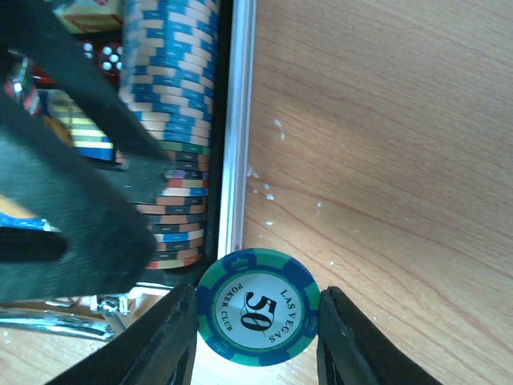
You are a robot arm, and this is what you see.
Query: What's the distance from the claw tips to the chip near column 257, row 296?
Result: About 0.003 metres.
